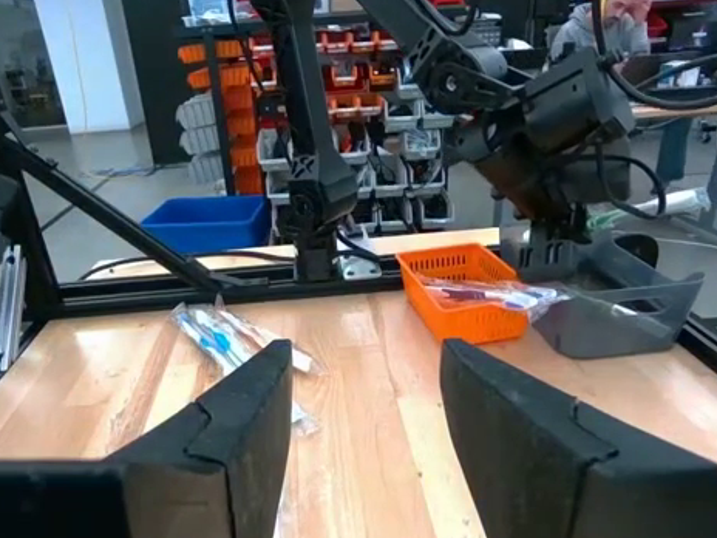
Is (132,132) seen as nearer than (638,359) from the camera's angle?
No

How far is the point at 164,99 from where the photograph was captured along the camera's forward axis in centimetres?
409.2

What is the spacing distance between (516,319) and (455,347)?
456 mm

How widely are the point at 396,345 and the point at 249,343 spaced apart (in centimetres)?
16.1

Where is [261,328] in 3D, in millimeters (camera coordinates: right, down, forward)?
(-116, 70, 582)

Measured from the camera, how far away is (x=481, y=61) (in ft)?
1.48

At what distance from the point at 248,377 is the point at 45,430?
46.5cm

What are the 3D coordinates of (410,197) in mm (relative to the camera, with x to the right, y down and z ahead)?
(230, -331, 2333)

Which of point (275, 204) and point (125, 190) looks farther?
point (125, 190)

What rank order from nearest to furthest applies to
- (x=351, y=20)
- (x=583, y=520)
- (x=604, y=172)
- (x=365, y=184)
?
(x=583, y=520) < (x=604, y=172) < (x=351, y=20) < (x=365, y=184)

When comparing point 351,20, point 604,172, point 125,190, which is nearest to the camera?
point 604,172

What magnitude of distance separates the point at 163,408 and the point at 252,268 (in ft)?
0.89

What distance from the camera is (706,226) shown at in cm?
283.4

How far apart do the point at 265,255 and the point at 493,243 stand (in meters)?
0.36

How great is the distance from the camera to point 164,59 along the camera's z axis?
3967 millimetres

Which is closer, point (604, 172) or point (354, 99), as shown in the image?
point (604, 172)

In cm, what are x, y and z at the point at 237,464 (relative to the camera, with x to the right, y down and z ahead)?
(-1.5, 2.4, 6.0)

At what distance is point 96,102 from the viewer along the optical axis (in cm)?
479.1

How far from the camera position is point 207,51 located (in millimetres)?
2384

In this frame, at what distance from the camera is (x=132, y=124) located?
193.62 inches

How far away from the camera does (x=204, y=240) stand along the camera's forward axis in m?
2.20

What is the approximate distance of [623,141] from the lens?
0.45 metres
